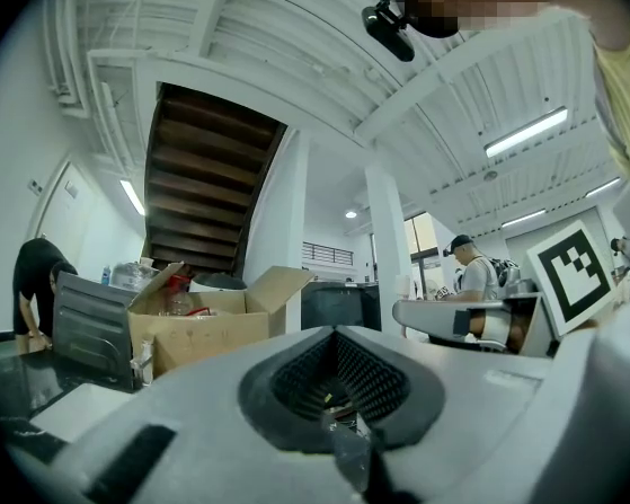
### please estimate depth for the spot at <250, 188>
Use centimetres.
181.0 centimetres

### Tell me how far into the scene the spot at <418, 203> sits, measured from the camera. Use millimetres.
2357 millimetres

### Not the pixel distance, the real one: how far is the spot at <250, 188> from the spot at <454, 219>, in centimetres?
423.5 centimetres

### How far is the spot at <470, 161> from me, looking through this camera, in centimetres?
165.2 centimetres

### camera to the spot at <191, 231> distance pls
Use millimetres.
1827 millimetres

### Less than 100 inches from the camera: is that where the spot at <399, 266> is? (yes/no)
yes

